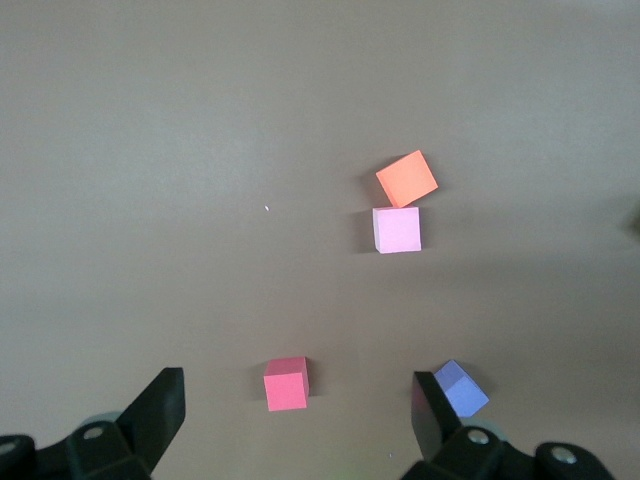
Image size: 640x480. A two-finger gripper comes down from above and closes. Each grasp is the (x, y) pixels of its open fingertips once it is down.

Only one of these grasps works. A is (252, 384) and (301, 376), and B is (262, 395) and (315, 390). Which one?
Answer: B

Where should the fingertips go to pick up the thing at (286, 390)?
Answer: [[263, 384], [312, 379]]

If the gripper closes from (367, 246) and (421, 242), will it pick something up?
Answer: No

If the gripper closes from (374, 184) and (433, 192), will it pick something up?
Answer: Yes

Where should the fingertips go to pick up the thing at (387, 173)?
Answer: [[367, 208], [421, 206]]

